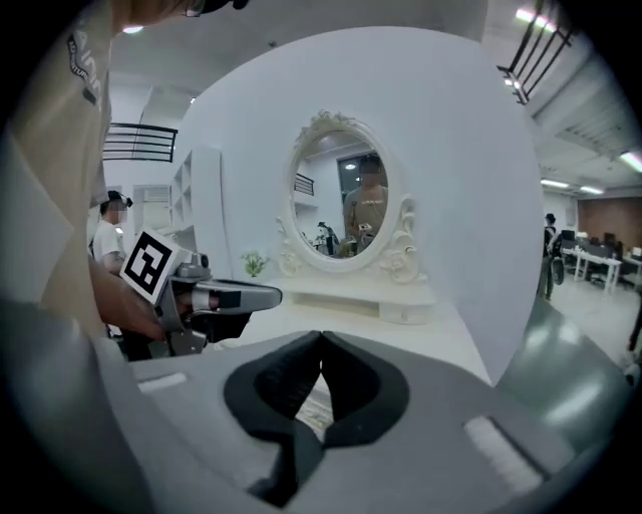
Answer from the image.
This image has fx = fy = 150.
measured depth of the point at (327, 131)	22.1 inches
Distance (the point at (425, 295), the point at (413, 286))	3.4 inches
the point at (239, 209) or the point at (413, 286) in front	The point at (413, 286)
